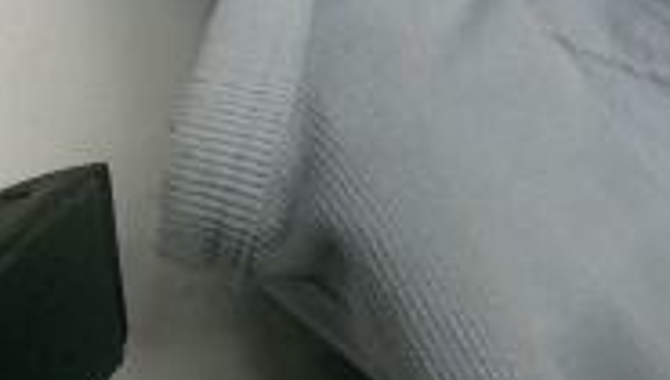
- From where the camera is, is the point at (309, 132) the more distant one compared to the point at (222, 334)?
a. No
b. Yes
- a
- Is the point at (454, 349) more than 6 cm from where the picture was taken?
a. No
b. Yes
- b
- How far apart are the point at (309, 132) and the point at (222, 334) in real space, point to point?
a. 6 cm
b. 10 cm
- a
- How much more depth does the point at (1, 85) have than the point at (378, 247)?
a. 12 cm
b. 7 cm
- b
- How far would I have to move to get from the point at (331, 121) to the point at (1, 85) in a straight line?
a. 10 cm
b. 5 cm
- a
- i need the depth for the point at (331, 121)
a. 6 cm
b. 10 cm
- b
